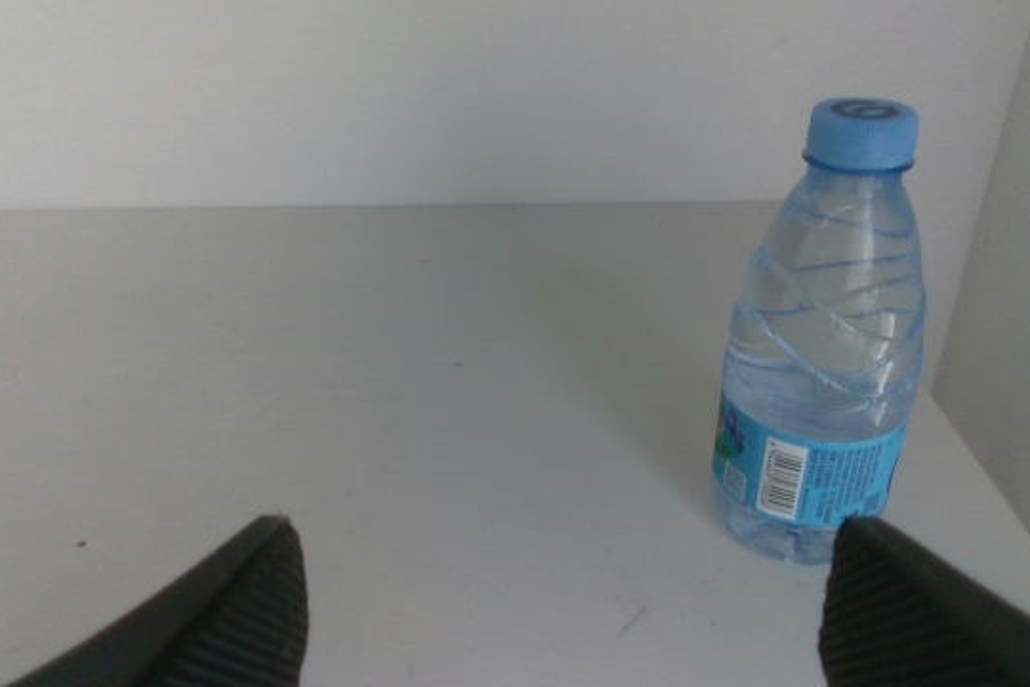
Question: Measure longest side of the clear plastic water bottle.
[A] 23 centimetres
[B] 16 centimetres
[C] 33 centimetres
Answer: [B]

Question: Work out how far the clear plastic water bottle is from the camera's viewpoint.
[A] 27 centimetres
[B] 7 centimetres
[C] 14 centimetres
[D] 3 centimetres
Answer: [A]

